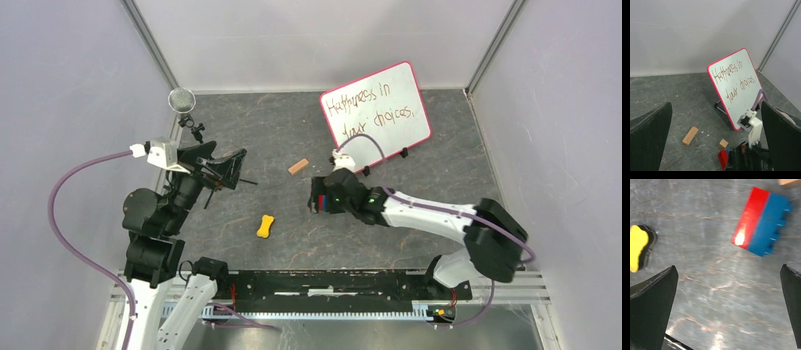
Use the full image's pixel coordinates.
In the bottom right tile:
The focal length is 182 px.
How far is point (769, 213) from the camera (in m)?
0.182
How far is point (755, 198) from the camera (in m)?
0.184
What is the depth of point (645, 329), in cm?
9.3
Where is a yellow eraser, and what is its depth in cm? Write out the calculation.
Pixel: (639, 247)
Opposite edges: (631, 271), (646, 225)
Apparent size = √((646 - 631)² + (271 - 225)²) = 48 px
Real size ≈ 7.7 cm
Distance = focal length × real size / apparent size = 182 × 7.7 / 48 = 29.2 cm
